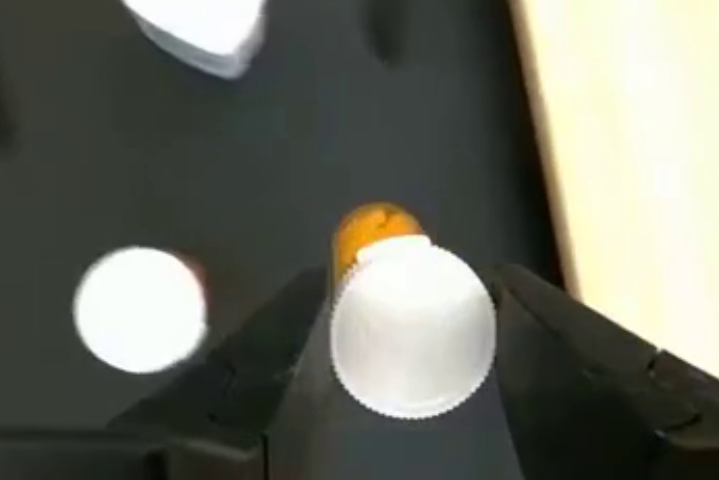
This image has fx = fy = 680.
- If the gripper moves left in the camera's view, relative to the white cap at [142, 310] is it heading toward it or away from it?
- toward it
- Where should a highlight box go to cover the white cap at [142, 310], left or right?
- left
